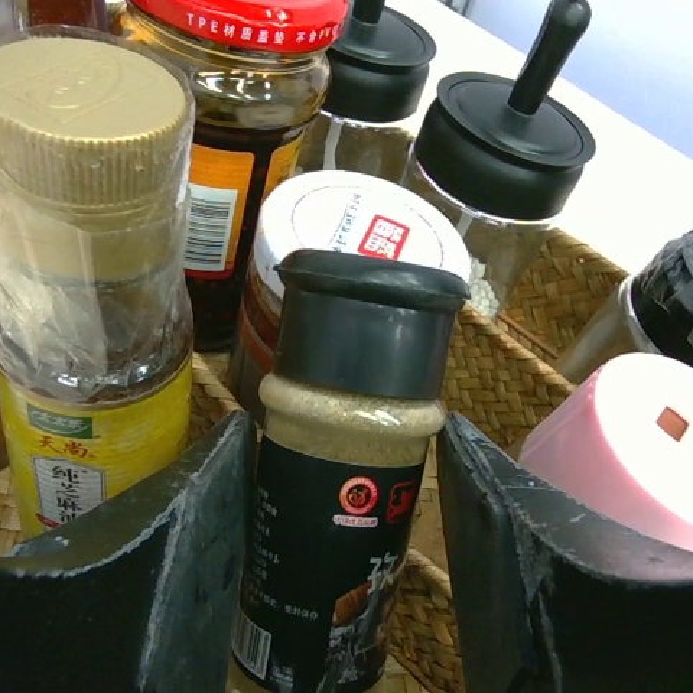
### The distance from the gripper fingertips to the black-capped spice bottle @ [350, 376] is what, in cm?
3.7 centimeters

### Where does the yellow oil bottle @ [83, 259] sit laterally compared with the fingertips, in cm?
left 3.7 centimeters

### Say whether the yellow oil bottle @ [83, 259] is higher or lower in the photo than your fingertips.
higher

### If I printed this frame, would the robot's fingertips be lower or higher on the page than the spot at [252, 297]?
lower

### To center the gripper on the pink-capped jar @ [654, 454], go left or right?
right

